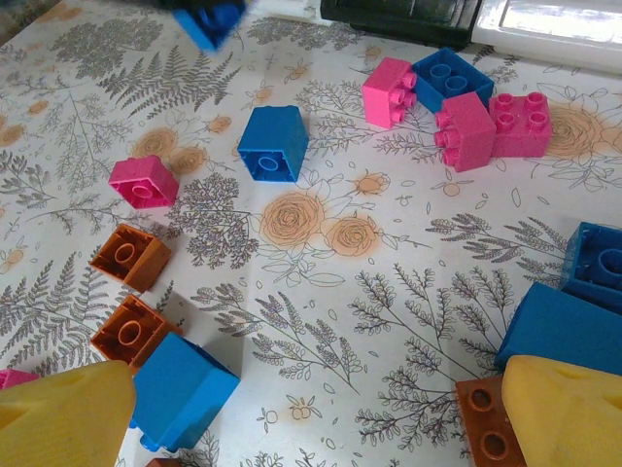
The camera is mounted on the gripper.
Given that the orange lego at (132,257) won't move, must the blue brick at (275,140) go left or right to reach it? Left
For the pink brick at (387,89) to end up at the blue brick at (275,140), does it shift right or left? Left
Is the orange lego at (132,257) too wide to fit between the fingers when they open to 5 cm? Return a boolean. False
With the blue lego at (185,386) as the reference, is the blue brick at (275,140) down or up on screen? Up
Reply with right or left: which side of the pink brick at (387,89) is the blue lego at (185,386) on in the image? Left
